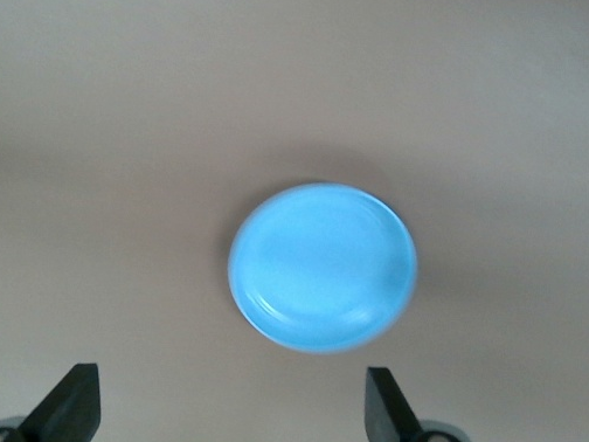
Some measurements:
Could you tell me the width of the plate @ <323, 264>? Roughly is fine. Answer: about 21 centimeters
